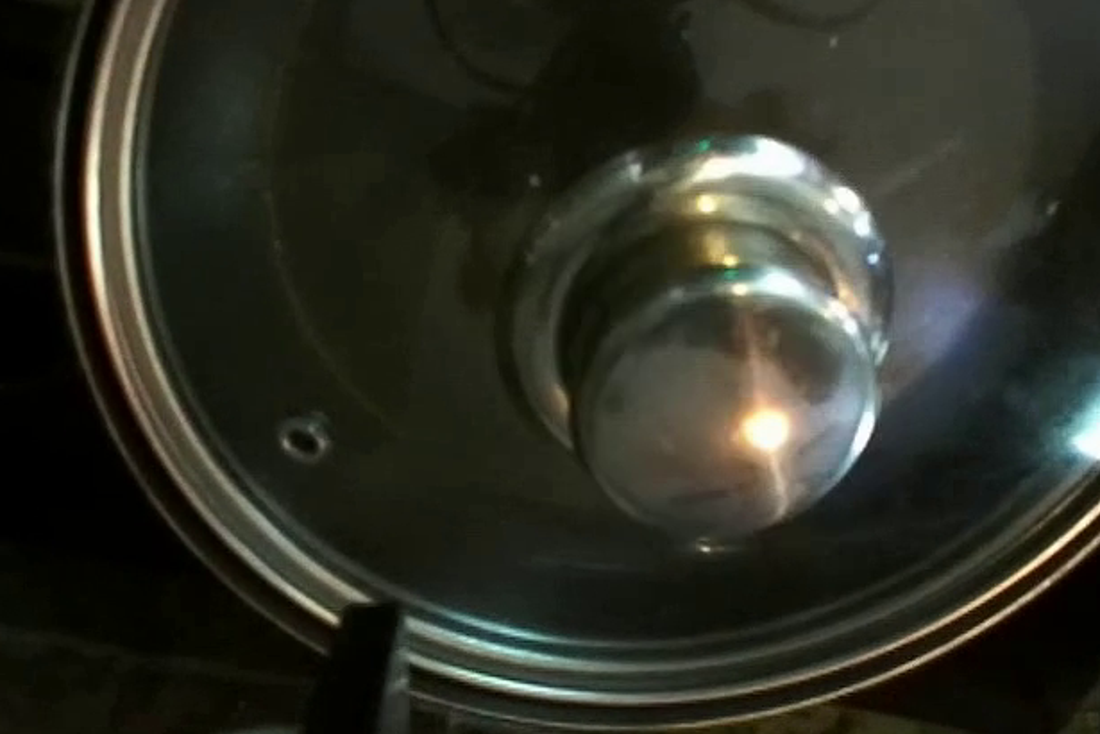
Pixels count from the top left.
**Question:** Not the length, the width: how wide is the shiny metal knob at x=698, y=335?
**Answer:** The width of the shiny metal knob at x=698, y=335 is 5.4 centimeters.

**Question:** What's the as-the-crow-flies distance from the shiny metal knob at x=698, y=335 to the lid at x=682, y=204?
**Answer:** The direct distance between the shiny metal knob at x=698, y=335 and the lid at x=682, y=204 works out to 2.3 centimeters.

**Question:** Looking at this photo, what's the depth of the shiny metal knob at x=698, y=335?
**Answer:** The distance between the camera and the shiny metal knob at x=698, y=335 comes out to 17.7 centimeters.

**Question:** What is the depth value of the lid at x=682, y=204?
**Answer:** Along the camera's viewing axis, the lid at x=682, y=204 is 18.8 centimeters out.

